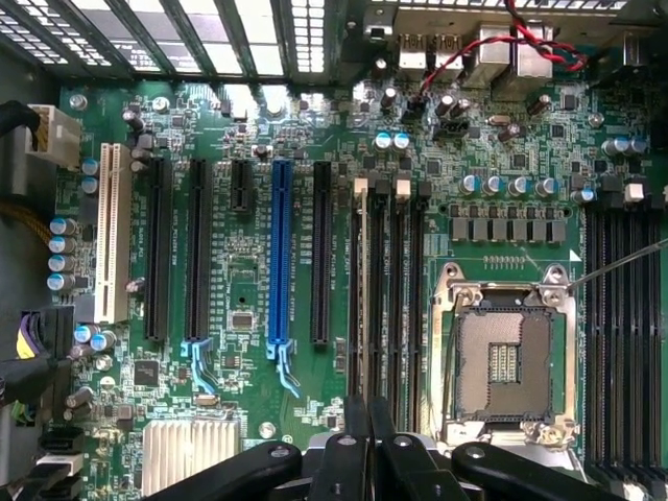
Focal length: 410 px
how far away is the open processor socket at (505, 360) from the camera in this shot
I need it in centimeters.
21.2cm
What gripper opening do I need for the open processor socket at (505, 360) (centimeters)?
7.7cm
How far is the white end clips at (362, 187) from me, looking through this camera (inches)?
7.7in
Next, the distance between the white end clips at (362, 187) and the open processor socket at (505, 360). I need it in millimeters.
117mm
